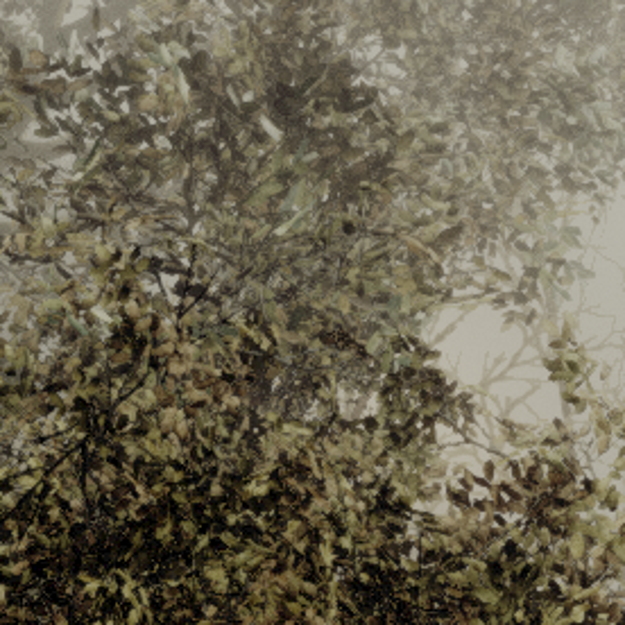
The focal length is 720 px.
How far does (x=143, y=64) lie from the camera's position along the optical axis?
4438 mm

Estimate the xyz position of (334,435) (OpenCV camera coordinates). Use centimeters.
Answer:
(10, 76, 490)

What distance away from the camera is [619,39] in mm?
6452

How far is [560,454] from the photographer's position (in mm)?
2800

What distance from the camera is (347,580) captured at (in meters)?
3.58

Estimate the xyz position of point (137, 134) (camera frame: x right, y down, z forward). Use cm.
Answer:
(-127, -129, 499)

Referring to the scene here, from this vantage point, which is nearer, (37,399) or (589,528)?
(589,528)

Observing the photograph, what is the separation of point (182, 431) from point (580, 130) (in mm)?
4488

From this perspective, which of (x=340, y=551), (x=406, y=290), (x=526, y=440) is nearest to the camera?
(x=340, y=551)

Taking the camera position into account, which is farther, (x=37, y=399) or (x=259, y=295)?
(x=259, y=295)

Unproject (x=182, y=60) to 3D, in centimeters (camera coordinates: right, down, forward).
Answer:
(-83, -161, 438)

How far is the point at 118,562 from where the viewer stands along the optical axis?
329 cm

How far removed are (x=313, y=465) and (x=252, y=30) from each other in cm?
325

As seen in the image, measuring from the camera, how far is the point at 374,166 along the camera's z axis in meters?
4.87

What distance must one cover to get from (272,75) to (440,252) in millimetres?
1711

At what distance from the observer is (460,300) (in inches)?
204

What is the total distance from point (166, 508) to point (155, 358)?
1.72 feet

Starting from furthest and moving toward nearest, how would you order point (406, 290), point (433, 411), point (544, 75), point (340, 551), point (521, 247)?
point (521, 247)
point (544, 75)
point (406, 290)
point (433, 411)
point (340, 551)

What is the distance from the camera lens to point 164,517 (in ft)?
8.00

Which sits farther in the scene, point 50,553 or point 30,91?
point 30,91

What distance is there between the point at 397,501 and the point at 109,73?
342 centimetres

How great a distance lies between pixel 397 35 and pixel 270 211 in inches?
75.9

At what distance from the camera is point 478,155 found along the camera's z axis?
22.0 feet
